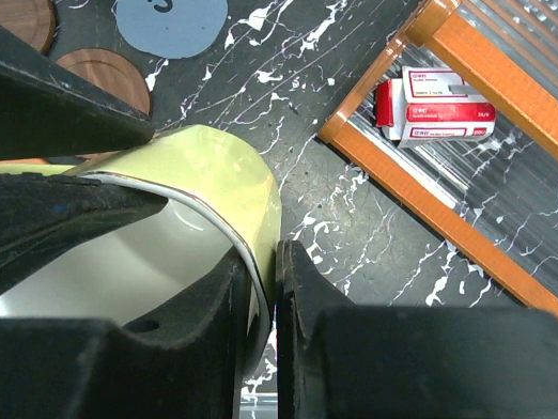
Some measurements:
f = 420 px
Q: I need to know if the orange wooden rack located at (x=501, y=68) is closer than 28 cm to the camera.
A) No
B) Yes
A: B)
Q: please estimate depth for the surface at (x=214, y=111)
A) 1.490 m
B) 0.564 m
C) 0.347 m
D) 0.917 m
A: C)
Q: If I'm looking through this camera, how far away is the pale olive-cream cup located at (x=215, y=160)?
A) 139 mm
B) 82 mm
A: A)
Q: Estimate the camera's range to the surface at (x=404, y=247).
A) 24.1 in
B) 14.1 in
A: B)
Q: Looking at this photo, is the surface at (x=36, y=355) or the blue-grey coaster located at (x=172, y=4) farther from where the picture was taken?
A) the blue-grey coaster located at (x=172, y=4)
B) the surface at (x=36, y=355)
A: A)
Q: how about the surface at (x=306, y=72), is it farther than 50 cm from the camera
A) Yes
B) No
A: B)
